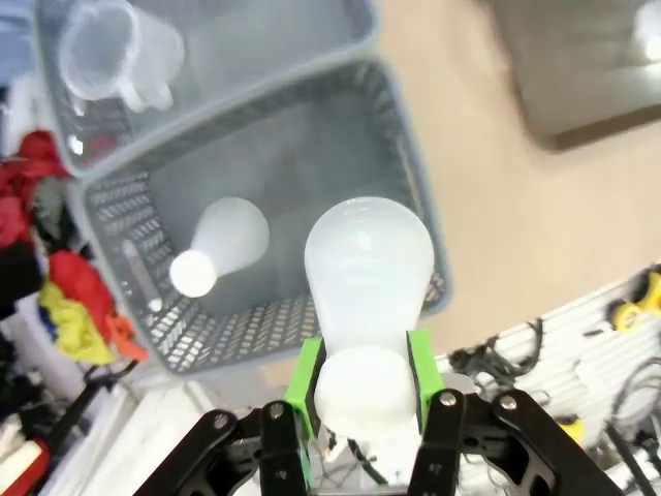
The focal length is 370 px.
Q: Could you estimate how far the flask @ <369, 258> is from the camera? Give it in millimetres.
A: Around 186 millimetres.
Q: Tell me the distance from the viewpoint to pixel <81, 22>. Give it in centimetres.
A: Depth: 25.0 centimetres.
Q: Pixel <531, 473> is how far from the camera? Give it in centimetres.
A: It's roughly 7.5 centimetres from the lens.
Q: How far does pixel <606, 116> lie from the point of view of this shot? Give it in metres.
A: Roughly 0.359 metres.
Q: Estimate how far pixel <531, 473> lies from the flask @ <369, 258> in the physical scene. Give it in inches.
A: Straight line: 5.0 inches.
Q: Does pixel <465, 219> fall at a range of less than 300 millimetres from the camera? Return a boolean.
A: false
